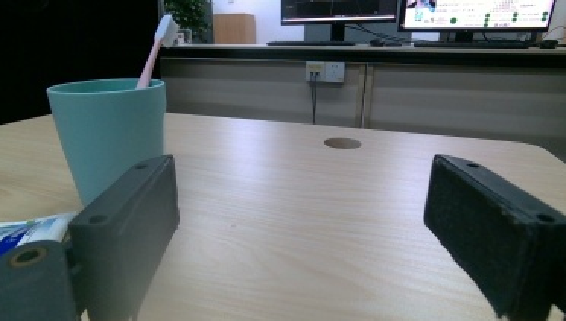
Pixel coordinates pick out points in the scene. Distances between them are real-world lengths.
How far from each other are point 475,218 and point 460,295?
137mm

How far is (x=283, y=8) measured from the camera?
1746 mm

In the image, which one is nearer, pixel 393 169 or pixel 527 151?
pixel 393 169

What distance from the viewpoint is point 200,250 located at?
8.77 inches

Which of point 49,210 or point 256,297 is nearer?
point 256,297

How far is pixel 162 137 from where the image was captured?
0.881ft

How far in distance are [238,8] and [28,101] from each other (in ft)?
8.626

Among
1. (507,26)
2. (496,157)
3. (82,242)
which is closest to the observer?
(82,242)

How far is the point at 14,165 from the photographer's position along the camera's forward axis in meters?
0.367

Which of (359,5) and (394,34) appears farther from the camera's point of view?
(394,34)

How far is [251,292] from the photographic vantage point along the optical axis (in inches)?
7.38

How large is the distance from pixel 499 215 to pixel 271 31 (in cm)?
340.2

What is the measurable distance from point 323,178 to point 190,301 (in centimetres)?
19.1

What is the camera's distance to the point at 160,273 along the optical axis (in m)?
0.201

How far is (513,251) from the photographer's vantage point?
66 millimetres

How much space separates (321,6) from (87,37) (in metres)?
1.109

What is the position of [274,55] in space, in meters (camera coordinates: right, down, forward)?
(-0.035, -0.441, 1.377)

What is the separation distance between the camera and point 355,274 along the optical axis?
8.00 inches

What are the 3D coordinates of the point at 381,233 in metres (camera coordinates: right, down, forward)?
(0.072, 0.053, 0.245)

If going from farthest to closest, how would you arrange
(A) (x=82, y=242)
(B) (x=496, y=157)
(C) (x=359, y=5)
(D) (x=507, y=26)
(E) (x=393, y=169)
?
(C) (x=359, y=5) > (D) (x=507, y=26) > (B) (x=496, y=157) > (E) (x=393, y=169) > (A) (x=82, y=242)

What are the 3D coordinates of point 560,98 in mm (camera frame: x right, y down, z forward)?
(1028, -232, 1241)

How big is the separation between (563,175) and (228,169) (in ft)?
1.147

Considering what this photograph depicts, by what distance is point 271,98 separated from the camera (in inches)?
60.96
